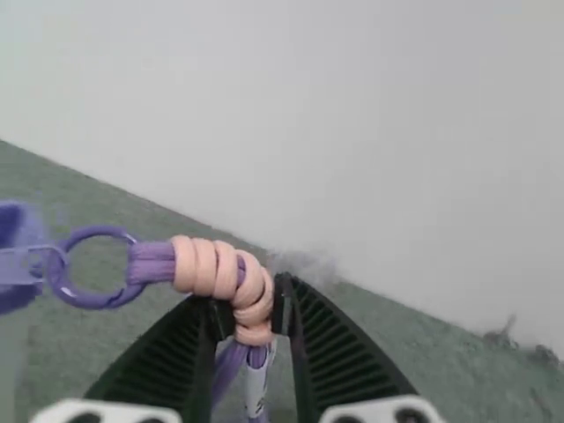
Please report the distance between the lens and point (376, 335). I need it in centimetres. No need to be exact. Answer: It's 44cm away.
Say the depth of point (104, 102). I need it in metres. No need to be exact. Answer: Its depth is about 0.41m.
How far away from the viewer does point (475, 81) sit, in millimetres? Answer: Its depth is about 378mm.
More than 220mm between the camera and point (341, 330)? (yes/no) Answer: no
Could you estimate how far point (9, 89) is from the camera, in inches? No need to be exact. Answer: Point (9, 89) sits about 16in away.
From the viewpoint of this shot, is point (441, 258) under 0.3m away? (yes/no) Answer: no
